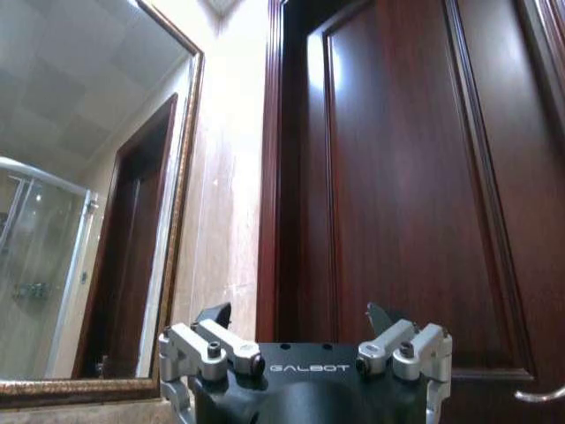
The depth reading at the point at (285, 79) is 105.6 cm.
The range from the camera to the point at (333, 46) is 103.5 cm.
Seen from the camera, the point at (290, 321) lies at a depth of 85.3 cm.
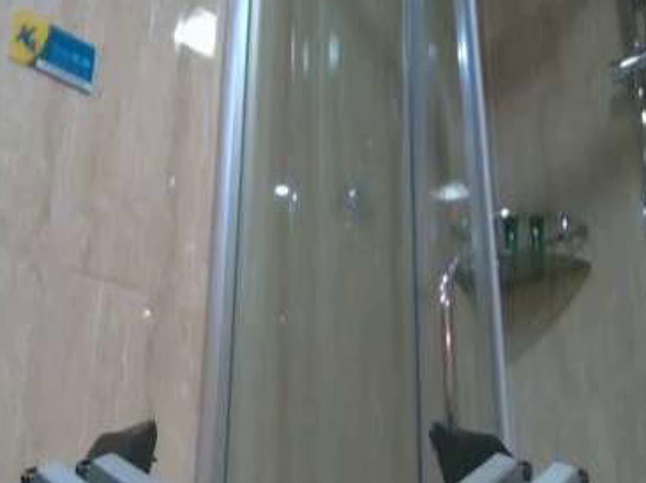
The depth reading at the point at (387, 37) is 75.7 cm.
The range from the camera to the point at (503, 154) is 153.3 cm.
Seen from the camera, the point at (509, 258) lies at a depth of 138.9 cm.
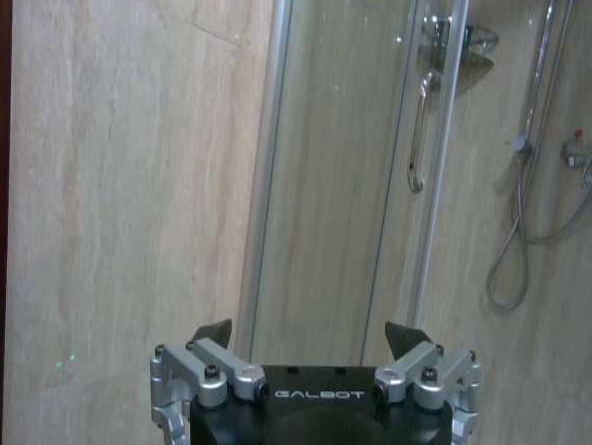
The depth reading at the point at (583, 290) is 100.9 cm.
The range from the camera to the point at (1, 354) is 55.0 cm.
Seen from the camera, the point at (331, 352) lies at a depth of 67.3 cm.
